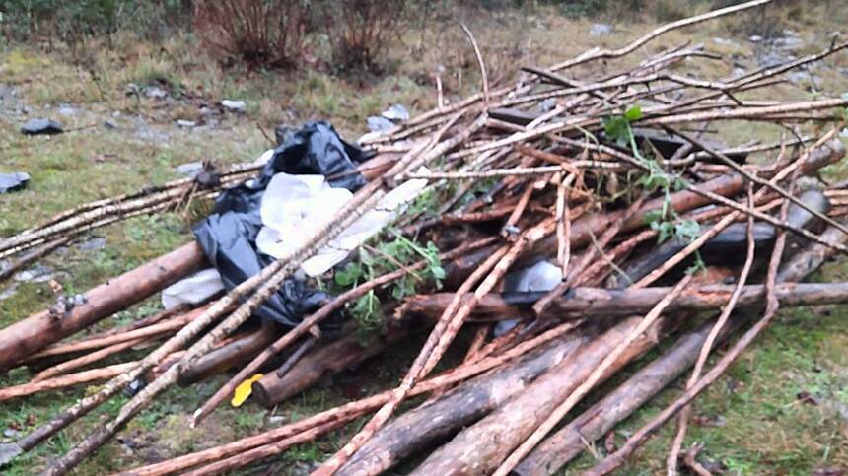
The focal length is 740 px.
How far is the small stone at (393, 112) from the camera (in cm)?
597.7
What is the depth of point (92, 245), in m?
3.510
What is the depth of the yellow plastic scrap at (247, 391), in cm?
246.9
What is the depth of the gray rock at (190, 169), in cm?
459.0
